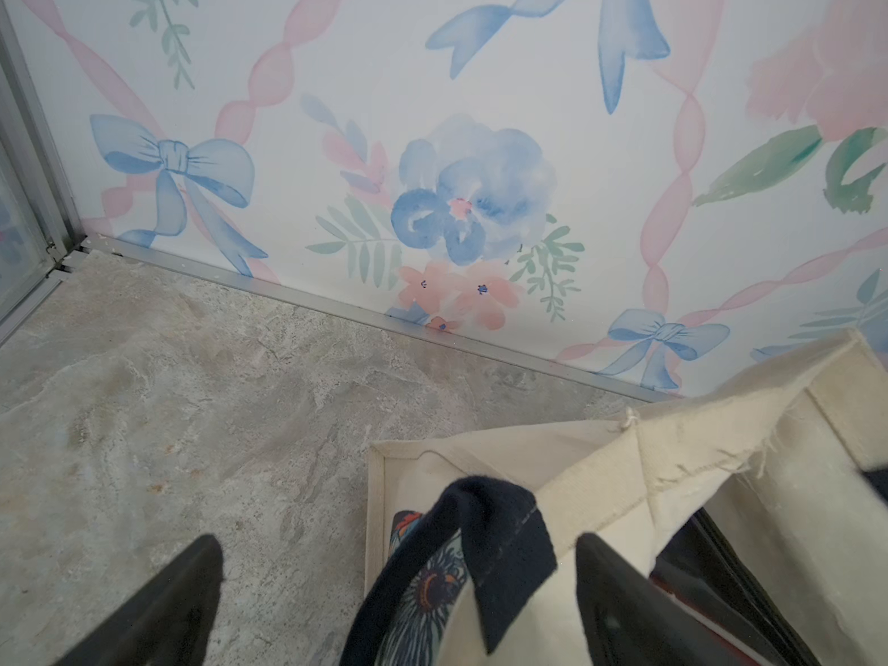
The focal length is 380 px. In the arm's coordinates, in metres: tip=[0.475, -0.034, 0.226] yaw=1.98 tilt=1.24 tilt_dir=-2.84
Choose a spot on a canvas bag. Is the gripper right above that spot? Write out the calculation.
Canvas bag: pixel (621, 478)
Where the gripper would land: (307, 649)
Offset right in the image ≈ 0.093 m
Offset up in the image ≈ 0.033 m
Image right, in the arm's axes = (cos(yaw), sin(yaw)) = (cos(1.98), sin(1.98)) = (-0.398, 0.917)
Image up, in the arm's axes = (-sin(yaw), cos(yaw)) = (-0.917, -0.398)
Move = offset right * image right + offset up * image up = 0.093 * (-0.398, 0.917) + 0.033 * (-0.917, -0.398) = (-0.067, 0.072) m
New position = tip + move = (0.475, -0.034) + (-0.067, 0.072) = (0.408, 0.038) m
Distance to move = sqrt((-0.067)^2 + 0.072^2) = 0.098 m
Lined up (within 0.02 m)? 0.098 >= 0.02, so no
